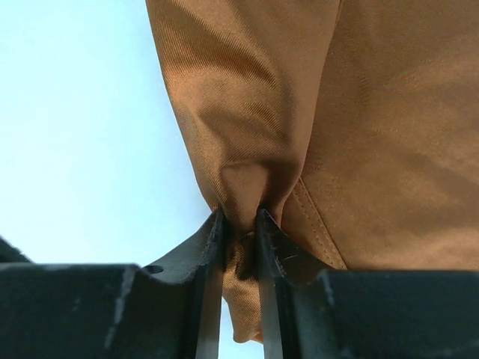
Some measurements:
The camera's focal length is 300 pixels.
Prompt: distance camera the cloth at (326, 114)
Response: about 14.1 centimetres

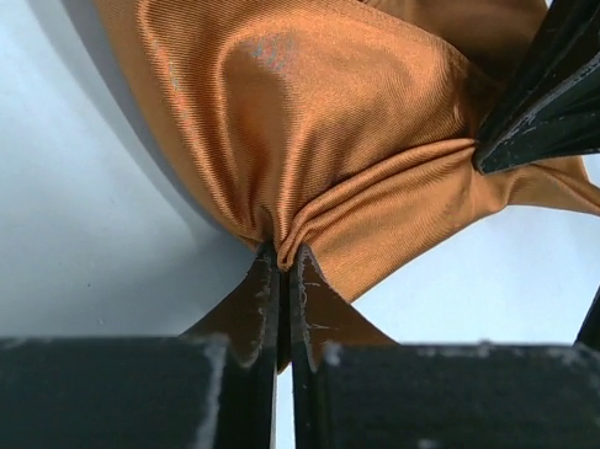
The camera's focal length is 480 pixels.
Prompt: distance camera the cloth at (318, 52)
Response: about 15.7 centimetres

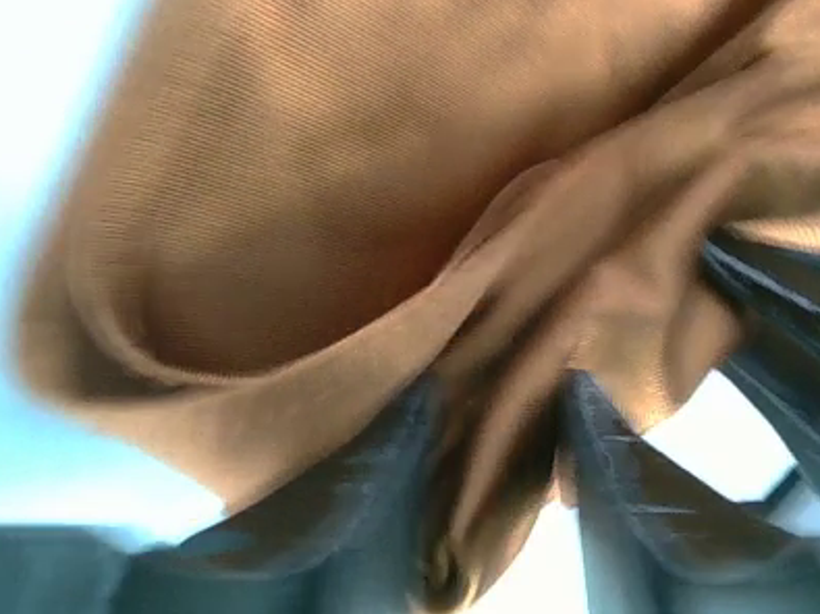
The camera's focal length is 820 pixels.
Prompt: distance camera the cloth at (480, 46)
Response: about 13.3 centimetres

